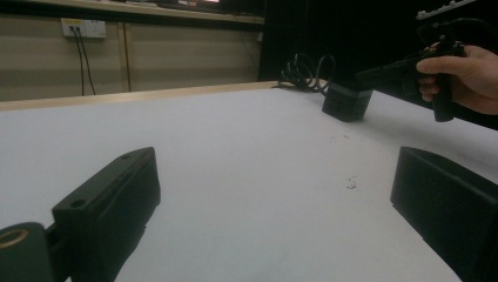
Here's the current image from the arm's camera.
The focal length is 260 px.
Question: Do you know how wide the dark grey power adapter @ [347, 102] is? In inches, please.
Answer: Approximately 2.8 in.

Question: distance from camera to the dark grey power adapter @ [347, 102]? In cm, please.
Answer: It's roughly 42.6 cm from the lens.

